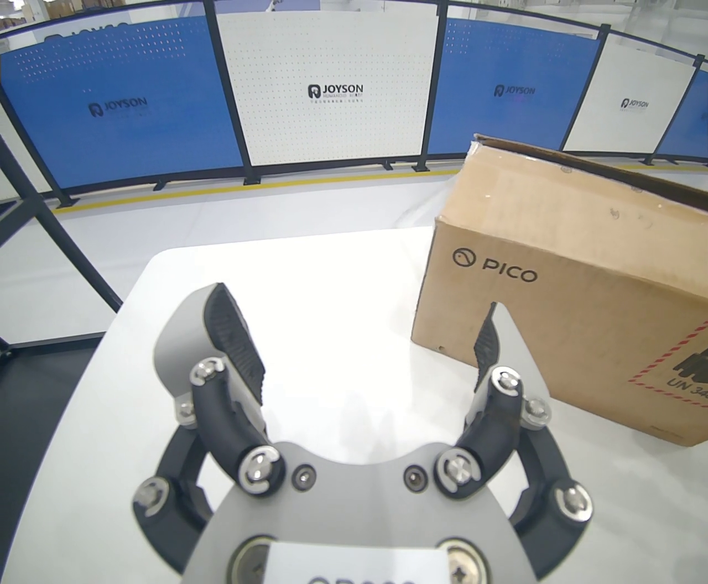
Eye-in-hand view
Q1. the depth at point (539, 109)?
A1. Estimated at 2.262 metres.

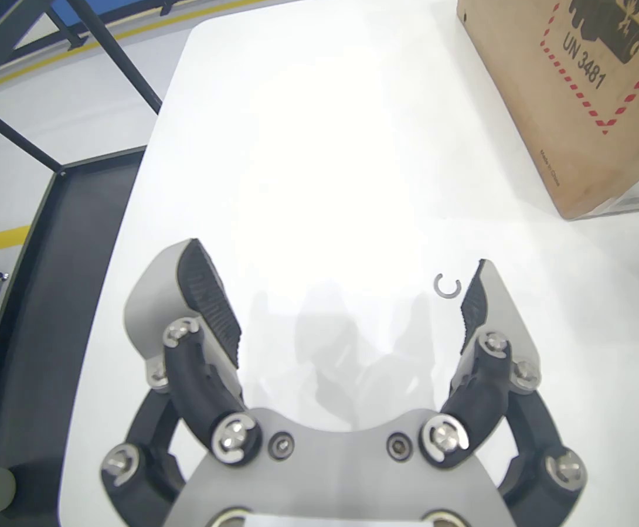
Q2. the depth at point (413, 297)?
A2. Estimated at 0.194 metres.

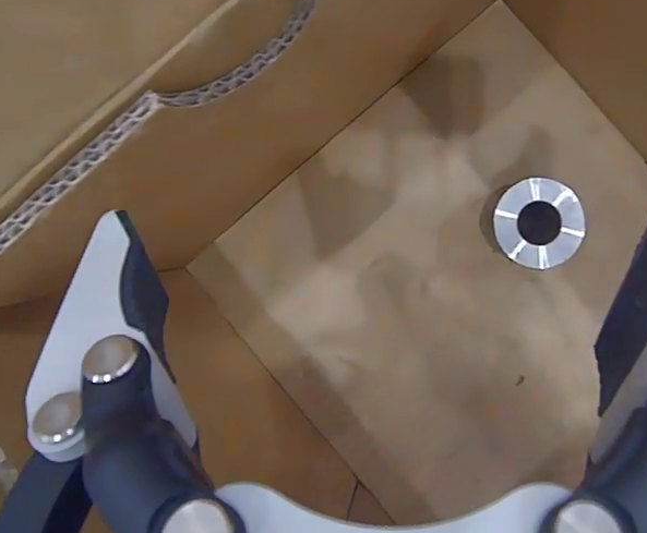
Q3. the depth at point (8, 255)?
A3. Estimated at 0.155 metres.

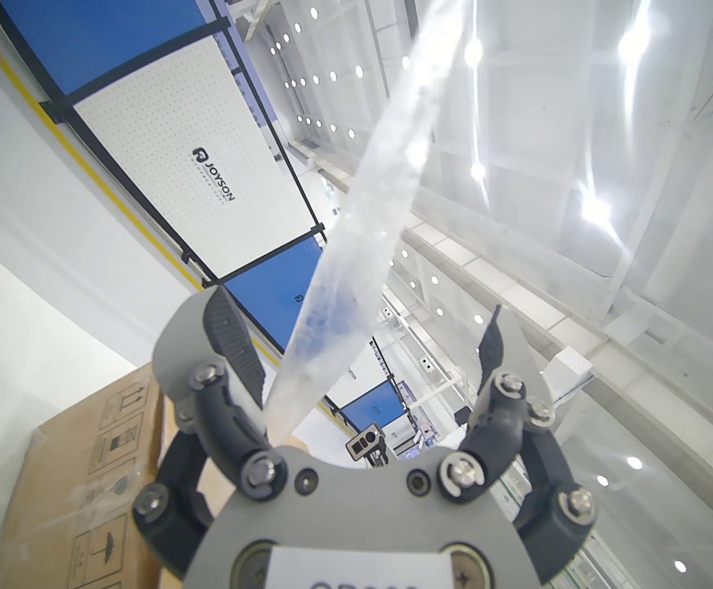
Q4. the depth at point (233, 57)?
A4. Estimated at 1.586 metres.

